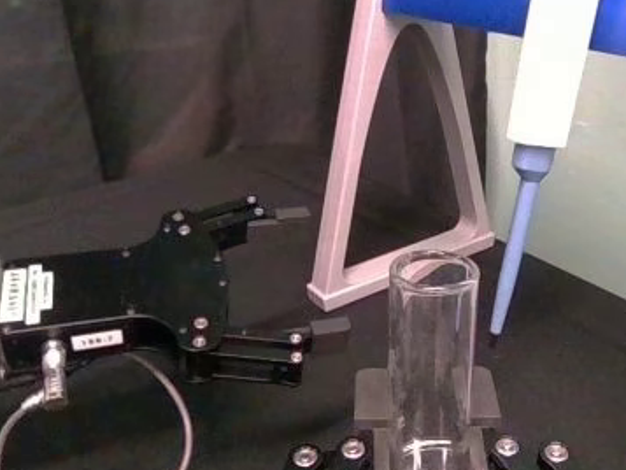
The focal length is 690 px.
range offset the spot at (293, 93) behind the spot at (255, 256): 23.8 centimetres.
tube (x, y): (433, 351)
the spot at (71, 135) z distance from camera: 71.9 centimetres.
